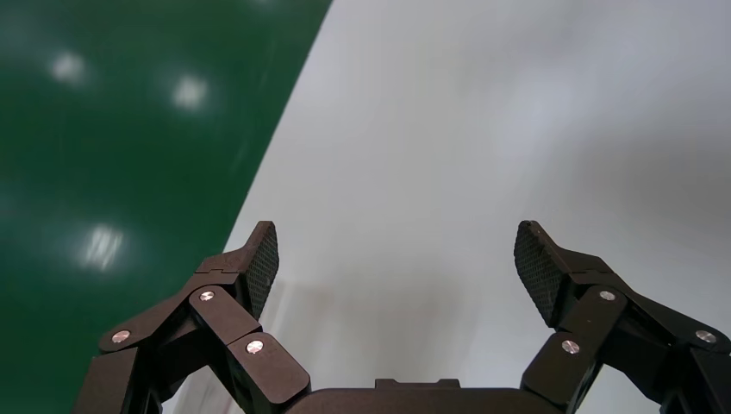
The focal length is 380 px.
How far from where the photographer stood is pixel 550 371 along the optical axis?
0.256 feet

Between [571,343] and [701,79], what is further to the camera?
[701,79]

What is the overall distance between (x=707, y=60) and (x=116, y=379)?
65.6 cm

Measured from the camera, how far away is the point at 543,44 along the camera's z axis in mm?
498

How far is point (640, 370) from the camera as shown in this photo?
99 millimetres

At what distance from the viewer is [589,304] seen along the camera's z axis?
3.94 inches

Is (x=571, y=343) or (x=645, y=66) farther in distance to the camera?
(x=645, y=66)

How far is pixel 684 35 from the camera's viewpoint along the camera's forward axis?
0.481m

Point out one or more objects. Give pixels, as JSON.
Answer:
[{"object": "green floor", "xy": [111, 129]}]

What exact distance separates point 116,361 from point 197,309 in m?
0.021

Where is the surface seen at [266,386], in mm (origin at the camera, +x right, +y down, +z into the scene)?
(-20, 36, 76)

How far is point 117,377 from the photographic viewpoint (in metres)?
0.080

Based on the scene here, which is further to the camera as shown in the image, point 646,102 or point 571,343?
point 646,102

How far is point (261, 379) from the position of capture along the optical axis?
0.078 meters

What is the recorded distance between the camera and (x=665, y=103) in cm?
45.1

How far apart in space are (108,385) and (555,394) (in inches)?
3.59

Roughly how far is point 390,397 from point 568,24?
58.6cm

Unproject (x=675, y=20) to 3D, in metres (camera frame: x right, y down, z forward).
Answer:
(0.407, -0.252, 0.490)
